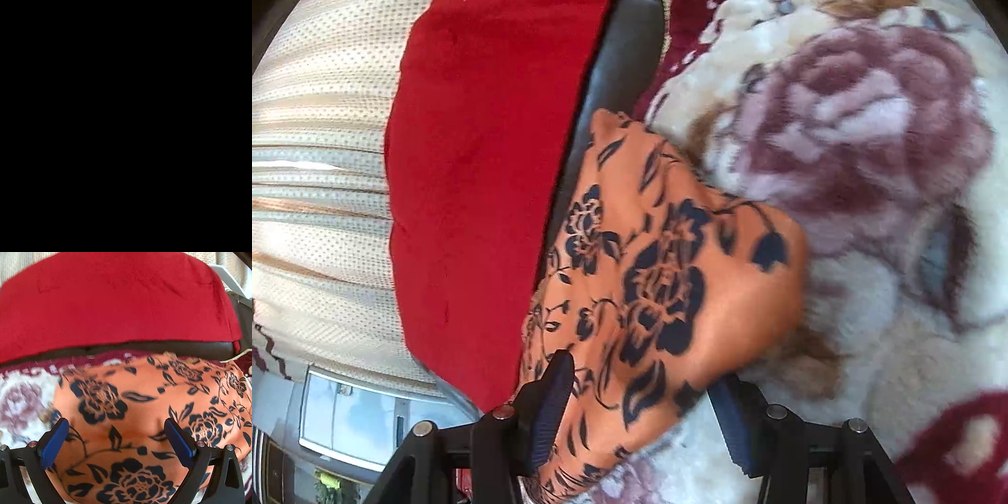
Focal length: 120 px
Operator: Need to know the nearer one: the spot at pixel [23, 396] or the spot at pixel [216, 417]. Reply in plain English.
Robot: The closer one is the spot at pixel [216, 417].
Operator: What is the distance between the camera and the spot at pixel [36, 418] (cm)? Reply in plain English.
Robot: Around 16.8 cm.
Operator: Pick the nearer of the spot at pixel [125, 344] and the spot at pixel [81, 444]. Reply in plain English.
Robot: the spot at pixel [81, 444]
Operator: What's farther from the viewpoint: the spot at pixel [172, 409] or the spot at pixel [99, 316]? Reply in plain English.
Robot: I think the spot at pixel [99, 316].
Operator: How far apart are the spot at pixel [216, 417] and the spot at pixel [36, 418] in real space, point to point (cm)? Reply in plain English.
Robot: Straight line: 31.2 cm.
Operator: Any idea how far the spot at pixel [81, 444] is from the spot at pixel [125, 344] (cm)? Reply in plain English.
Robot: Around 29.3 cm, point to point.
